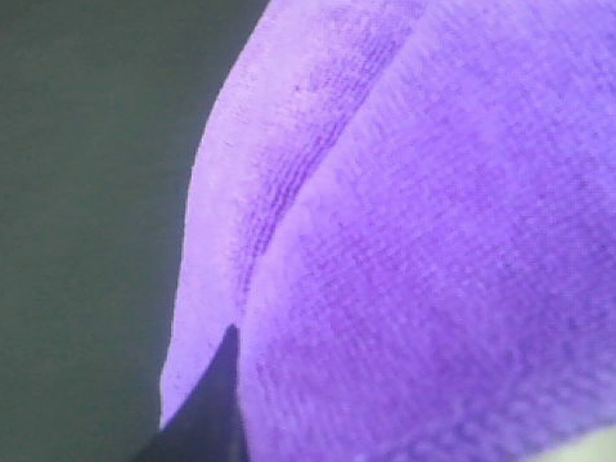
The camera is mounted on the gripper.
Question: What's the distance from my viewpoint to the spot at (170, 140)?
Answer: Around 47.5 cm

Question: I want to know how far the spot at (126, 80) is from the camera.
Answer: Around 49.0 cm

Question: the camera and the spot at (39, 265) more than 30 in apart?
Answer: No

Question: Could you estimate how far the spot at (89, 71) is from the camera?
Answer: Around 49.4 cm

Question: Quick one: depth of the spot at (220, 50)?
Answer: Around 49.7 cm

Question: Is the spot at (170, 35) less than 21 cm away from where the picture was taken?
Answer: No

